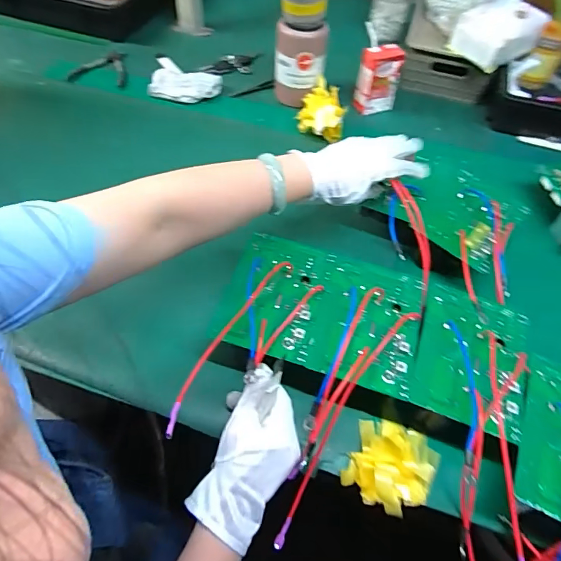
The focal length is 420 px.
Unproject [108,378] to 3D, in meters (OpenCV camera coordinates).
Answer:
(-0.188, 0.108, 0.457)

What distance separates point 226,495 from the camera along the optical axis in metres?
0.36

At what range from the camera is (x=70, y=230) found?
13.01 inches

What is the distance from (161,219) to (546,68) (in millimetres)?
857

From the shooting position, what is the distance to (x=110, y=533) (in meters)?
0.47

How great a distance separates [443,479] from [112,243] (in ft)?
1.29

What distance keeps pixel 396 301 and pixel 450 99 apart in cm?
56.4

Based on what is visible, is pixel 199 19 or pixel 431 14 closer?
pixel 431 14

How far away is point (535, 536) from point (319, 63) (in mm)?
727

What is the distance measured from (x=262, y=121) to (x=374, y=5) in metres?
0.43

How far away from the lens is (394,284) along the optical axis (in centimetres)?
49.4

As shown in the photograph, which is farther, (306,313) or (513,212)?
(513,212)

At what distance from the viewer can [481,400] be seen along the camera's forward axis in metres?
0.41

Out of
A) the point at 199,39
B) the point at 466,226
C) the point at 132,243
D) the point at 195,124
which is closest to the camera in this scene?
the point at 132,243

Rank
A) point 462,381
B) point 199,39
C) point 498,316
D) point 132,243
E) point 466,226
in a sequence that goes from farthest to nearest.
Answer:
point 199,39 → point 466,226 → point 498,316 → point 462,381 → point 132,243

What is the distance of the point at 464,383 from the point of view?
0.42 m

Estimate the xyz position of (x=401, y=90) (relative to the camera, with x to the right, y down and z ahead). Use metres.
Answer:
(0.245, -0.384, 0.845)

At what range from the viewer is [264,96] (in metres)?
0.81

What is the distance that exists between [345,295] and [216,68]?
24.41 inches

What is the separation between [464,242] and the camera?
0.54 m

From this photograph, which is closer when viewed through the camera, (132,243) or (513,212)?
(132,243)

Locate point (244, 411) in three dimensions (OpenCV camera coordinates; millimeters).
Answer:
(-34, 124, 394)

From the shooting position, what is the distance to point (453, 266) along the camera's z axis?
0.56 metres
